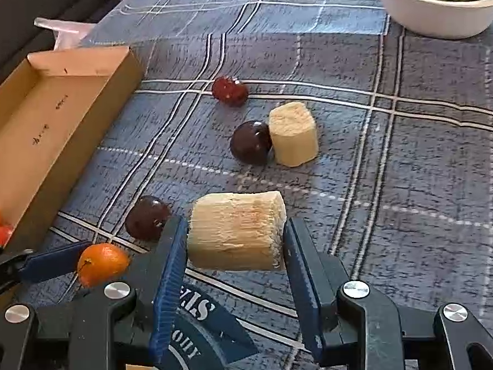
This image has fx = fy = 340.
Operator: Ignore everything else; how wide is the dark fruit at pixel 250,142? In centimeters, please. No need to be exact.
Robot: 3 cm
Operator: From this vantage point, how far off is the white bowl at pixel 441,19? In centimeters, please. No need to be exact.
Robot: 21 cm
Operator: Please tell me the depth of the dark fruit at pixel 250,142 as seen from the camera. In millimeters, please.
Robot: 215 mm
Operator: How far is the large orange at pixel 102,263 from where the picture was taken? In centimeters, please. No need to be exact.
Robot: 18 cm
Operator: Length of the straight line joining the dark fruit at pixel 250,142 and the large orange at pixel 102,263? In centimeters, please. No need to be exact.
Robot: 12 cm
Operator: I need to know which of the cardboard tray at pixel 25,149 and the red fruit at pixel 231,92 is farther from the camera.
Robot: the cardboard tray
